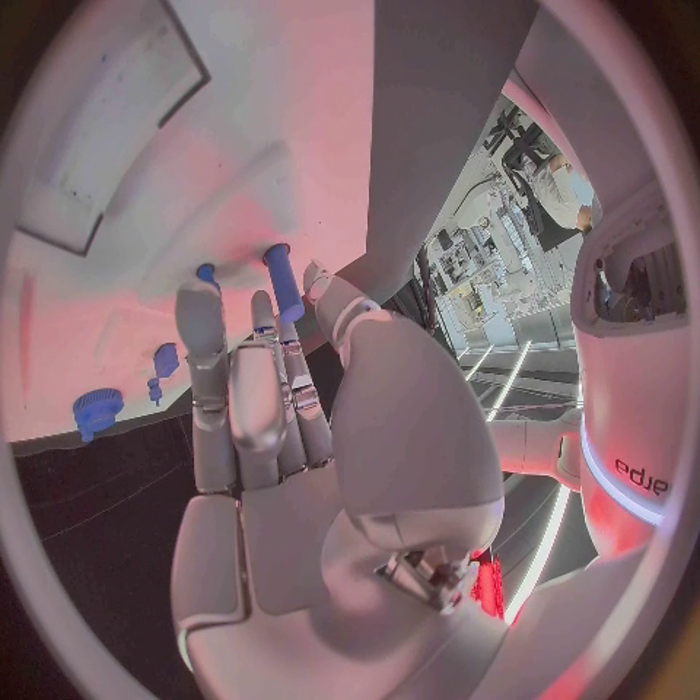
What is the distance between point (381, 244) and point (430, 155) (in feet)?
0.384

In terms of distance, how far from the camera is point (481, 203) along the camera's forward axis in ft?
6.416

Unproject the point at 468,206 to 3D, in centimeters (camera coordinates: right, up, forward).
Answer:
(172.3, 156.6, 209.4)

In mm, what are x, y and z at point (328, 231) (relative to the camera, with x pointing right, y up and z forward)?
(-12, 80, 155)

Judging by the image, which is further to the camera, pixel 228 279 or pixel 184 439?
pixel 184 439

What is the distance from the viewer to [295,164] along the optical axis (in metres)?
0.085

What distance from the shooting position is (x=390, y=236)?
0.777ft

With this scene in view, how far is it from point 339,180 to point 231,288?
100 millimetres

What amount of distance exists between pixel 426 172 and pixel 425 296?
53.1 cm

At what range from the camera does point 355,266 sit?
25.3 cm

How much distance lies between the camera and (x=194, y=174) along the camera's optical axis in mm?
55

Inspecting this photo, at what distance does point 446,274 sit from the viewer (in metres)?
3.025

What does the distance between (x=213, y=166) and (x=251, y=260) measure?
2.64 inches

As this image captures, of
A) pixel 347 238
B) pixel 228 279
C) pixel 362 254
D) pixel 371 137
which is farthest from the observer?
pixel 362 254

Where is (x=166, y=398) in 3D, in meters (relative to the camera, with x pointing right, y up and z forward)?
(-0.271, -0.061, 0.227)

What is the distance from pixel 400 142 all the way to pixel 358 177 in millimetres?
37

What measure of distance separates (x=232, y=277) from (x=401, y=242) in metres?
0.248

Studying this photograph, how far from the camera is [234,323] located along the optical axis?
0.181 m

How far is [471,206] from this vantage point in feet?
6.765

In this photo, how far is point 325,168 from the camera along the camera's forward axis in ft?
0.321

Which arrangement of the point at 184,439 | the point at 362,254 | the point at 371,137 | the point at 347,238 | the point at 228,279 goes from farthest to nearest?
the point at 184,439 > the point at 362,254 > the point at 347,238 > the point at 228,279 > the point at 371,137

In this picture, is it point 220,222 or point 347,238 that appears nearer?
point 220,222
